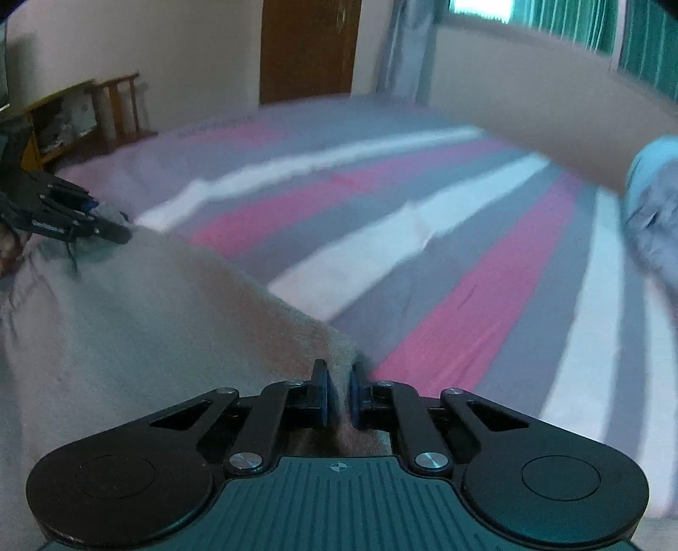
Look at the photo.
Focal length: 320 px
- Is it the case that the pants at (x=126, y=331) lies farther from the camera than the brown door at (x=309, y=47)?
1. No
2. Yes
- 1. No
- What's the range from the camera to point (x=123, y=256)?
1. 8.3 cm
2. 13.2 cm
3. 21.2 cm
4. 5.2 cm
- 3. 21.2 cm
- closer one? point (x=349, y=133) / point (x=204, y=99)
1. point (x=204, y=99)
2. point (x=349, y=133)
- 2. point (x=349, y=133)
